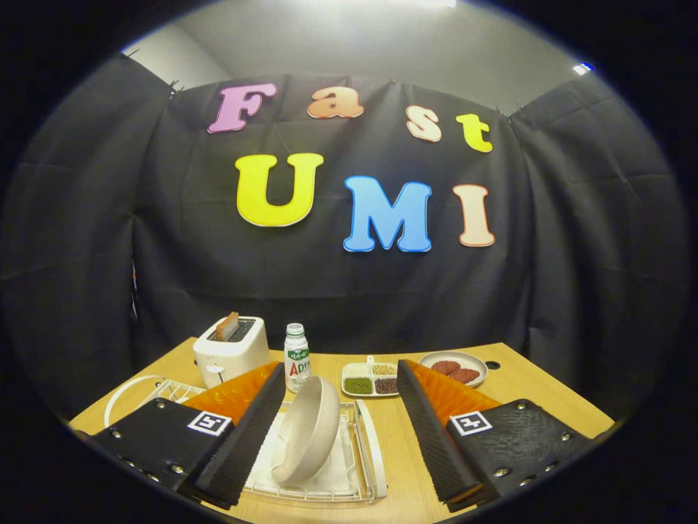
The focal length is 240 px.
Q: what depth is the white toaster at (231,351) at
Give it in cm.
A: 32.4 centimetres
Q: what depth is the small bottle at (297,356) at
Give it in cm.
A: 37.9 centimetres
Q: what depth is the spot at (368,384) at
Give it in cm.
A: 42.4 centimetres
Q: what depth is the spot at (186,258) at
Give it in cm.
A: 68.7 centimetres
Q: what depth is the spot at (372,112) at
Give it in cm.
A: 82.3 centimetres
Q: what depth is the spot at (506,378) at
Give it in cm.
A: 41.2 centimetres
